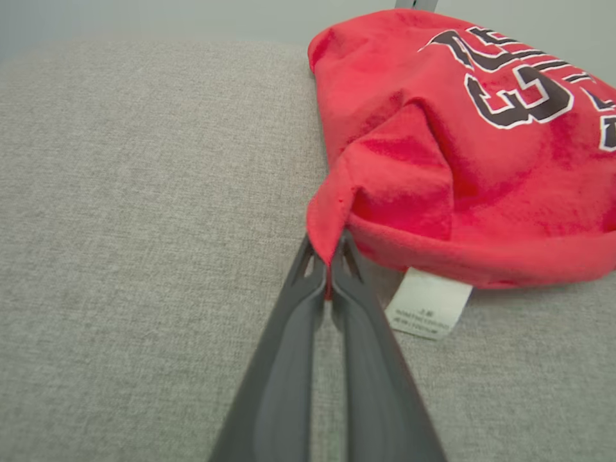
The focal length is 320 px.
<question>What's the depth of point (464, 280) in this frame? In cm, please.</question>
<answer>12.0 centimetres</answer>
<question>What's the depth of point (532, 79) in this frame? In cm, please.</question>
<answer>19.7 centimetres</answer>
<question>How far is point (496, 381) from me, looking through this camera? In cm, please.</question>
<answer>12.4 centimetres</answer>
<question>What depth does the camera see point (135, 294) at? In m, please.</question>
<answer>0.130 metres</answer>
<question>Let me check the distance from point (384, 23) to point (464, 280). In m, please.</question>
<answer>0.230 metres</answer>
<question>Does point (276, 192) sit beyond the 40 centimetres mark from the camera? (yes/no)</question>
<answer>No</answer>
